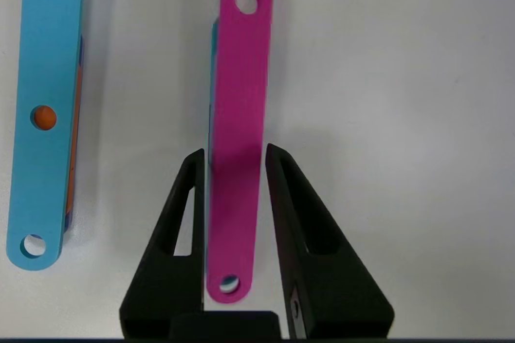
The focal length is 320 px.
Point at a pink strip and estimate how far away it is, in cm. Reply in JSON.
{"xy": [244, 28], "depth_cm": 11.7}
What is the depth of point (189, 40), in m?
0.132
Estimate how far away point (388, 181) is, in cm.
14.9
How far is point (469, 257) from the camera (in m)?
0.159
